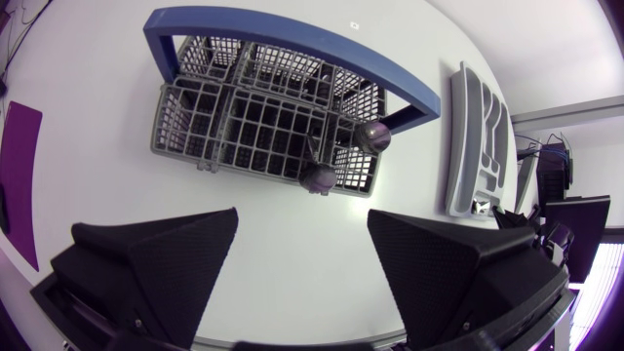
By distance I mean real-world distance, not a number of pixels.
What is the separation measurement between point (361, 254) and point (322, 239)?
81mm

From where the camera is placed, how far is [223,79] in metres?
0.180

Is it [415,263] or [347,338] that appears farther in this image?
[347,338]

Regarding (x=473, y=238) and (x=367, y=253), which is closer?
(x=473, y=238)

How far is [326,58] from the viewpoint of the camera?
10.5 centimetres

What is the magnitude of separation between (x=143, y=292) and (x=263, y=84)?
7.47 inches

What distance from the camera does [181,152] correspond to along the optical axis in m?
0.171

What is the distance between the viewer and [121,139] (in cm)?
24.6

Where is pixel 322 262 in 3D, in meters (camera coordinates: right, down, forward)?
(0.031, 0.163, 0.320)

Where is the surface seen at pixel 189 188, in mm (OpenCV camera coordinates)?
(-156, 41, 274)

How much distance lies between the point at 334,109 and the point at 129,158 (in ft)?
0.953

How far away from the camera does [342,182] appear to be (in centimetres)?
21.3

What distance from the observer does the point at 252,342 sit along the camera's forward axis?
276 millimetres

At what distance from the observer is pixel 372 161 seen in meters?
0.221

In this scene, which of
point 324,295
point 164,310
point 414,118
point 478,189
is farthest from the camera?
point 478,189

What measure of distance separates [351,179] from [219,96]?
0.489 feet

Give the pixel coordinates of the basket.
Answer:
[254, 132]

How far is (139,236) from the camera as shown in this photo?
4.5 cm
